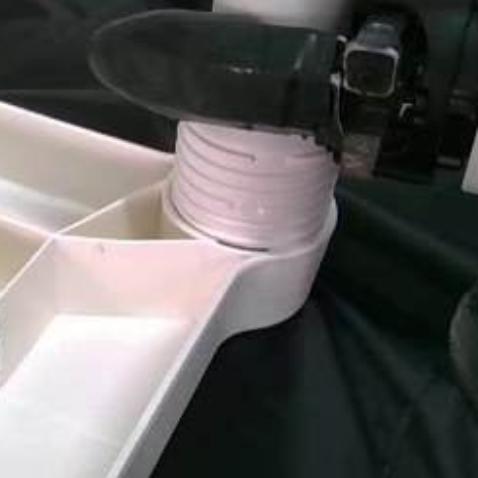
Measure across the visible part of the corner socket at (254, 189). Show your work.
Actual size ~ 4.7 cm
Endpoints: (171, 179), (331, 199)
Size in the image = sqrt((331 - 171)**2 + (199 - 179)**2) = 161 px
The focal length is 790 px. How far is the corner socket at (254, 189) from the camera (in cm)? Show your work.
Distance = focal length * actual size / size in the image = 790 * 4.7 / 161 = 23.1 cm
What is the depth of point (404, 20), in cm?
17.6
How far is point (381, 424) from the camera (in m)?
0.233
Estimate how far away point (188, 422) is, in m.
0.234
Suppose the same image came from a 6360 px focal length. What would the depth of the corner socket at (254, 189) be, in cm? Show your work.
Distance = focal length * actual size / size in the image = 6360 * 4.7 / 161 = 185.7 cm
